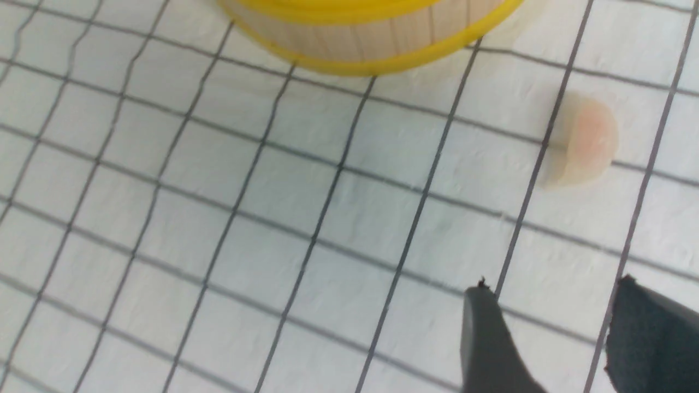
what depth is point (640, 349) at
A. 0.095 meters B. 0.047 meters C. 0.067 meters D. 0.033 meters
A
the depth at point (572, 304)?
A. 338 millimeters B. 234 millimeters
B
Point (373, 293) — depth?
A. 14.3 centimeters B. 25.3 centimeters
B
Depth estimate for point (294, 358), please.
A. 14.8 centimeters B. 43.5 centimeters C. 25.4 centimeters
C
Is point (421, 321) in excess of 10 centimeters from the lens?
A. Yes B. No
A
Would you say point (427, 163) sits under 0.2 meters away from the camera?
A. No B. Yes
A
